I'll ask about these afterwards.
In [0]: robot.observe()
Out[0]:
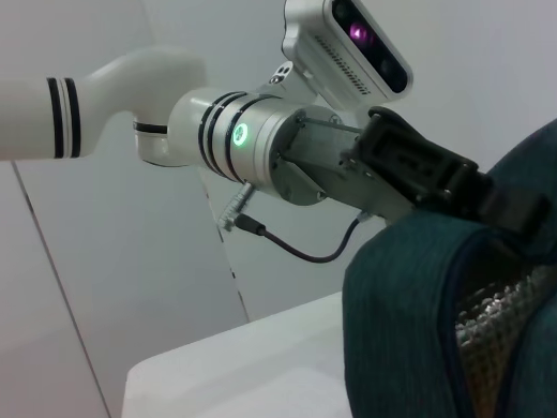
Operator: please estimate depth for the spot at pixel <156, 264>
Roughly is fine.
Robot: ~1.5 m.
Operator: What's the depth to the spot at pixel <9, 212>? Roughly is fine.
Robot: ~1.4 m.
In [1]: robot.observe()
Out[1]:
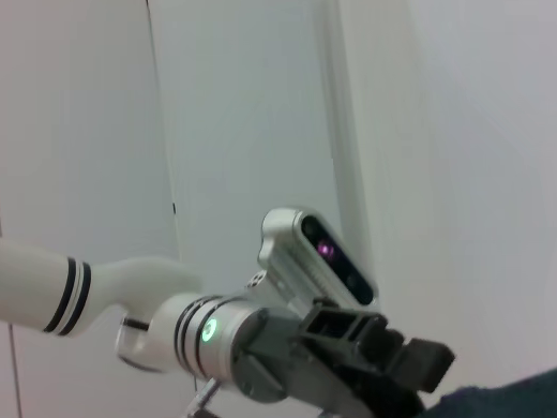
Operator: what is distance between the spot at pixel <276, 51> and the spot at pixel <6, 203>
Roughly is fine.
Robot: ~0.7 m.
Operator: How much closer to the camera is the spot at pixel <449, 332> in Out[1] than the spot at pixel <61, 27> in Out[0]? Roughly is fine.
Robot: 0.3 m.
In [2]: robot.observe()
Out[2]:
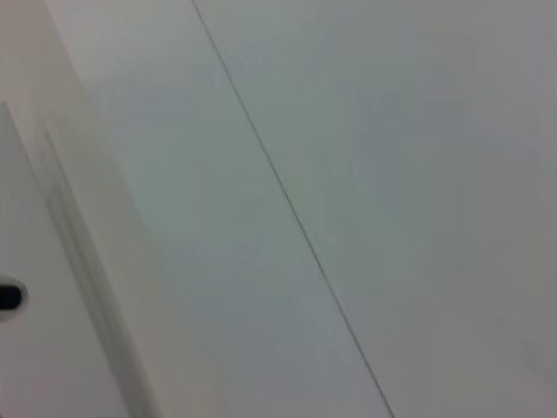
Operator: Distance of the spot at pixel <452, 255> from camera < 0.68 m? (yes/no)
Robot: Yes.
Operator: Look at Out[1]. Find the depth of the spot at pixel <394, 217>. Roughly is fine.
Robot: ~1.2 m.
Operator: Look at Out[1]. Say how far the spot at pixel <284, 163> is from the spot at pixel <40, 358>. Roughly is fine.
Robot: ~0.7 m.
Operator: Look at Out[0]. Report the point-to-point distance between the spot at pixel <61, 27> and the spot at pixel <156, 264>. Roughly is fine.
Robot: ~0.6 m.
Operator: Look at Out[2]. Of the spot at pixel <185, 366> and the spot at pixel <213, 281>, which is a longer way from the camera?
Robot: The spot at pixel <185, 366>.
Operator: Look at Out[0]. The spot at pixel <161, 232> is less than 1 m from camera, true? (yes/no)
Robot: No.
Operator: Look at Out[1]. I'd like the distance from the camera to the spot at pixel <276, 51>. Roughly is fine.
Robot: ~1.4 m.
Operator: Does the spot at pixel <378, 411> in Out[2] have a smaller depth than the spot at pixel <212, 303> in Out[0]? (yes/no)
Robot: Yes.
